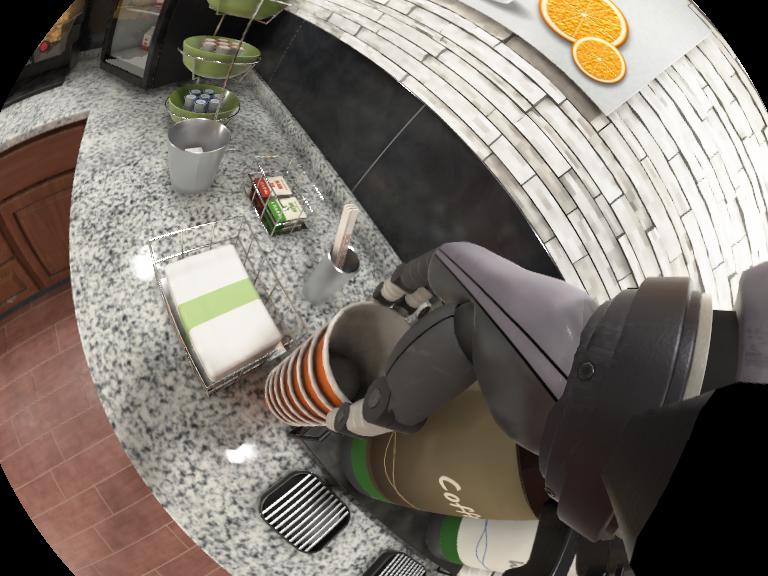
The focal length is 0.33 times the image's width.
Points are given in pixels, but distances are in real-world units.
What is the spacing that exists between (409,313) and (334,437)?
0.237 m

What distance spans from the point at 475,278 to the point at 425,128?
48.7 centimetres

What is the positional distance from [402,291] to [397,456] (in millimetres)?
172

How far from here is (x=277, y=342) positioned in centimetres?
33.0

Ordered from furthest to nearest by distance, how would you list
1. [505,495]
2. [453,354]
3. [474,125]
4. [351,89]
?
[351,89]
[474,125]
[505,495]
[453,354]

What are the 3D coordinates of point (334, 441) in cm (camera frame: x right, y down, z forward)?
(-6.9, 21.4, 30.6)

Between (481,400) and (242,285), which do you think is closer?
(481,400)

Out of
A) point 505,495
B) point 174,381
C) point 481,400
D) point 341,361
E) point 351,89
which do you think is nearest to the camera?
point 505,495

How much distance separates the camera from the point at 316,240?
541 mm

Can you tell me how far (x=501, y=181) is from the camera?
40.5 cm

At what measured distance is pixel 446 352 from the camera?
0.073 m

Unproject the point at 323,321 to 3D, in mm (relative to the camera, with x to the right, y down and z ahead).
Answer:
(-112, 62, 458)

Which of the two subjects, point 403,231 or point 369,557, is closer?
point 369,557

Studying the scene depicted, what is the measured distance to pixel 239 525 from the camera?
0.198m

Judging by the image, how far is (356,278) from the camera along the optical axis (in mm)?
561

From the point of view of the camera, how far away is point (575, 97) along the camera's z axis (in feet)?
0.837

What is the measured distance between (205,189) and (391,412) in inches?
21.76

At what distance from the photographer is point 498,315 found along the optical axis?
61 mm

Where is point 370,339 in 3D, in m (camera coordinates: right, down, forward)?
(-0.011, 0.043, 0.207)

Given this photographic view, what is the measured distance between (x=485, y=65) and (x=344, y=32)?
1.340ft

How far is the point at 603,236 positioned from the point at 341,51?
743 mm

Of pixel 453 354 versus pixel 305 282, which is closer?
pixel 453 354

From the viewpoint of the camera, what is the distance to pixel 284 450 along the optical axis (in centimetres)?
30.3
